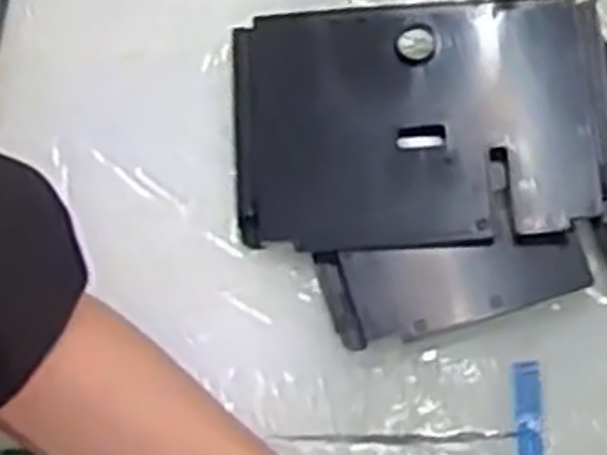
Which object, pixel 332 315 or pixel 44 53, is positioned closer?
pixel 332 315

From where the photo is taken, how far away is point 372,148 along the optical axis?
54.2 centimetres

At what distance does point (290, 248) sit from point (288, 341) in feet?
0.152

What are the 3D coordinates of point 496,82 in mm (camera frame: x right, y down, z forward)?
(95, -72, 541)

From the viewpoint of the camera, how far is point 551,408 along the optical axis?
0.513 metres

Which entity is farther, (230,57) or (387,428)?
(230,57)

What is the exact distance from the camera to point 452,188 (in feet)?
1.737

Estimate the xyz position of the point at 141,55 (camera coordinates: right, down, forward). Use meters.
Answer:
(-0.083, -0.088, 0.580)

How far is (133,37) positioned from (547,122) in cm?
21.7

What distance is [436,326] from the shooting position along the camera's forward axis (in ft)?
1.695

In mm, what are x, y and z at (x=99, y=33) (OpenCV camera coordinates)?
(-105, -100, 585)

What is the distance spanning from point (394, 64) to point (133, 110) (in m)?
0.134

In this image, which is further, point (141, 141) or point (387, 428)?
point (141, 141)

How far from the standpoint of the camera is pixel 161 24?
0.584m

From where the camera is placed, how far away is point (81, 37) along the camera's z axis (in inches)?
23.06

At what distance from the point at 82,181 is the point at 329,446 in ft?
0.590

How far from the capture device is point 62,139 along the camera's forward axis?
1.867ft

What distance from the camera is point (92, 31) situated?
586mm

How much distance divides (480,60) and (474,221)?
0.082 m

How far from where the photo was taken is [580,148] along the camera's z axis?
528 mm

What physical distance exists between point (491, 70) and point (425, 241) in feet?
0.304
